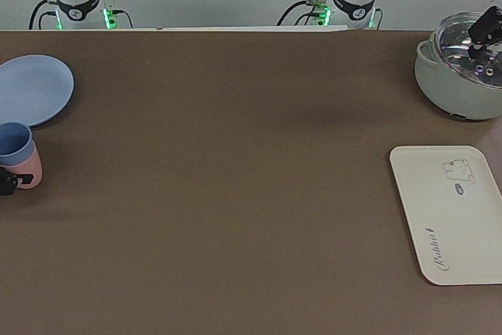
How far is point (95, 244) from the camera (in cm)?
88.8
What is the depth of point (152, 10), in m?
1.97
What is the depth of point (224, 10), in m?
2.00
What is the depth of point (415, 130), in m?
1.06
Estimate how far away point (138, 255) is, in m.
0.88
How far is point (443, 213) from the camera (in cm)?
93.9
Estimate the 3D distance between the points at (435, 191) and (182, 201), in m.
0.55
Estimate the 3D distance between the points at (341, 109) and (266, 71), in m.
0.22
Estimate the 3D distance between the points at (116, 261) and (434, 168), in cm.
71.6
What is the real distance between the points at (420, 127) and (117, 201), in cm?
72.7
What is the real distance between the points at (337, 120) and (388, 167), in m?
0.16
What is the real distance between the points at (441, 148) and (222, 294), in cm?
59.9
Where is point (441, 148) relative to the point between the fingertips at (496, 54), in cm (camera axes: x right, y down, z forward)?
4.8, 17.6, 28.1
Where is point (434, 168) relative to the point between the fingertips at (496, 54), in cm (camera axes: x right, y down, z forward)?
1.9, 22.0, 25.5
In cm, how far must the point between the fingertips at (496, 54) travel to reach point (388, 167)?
34.4
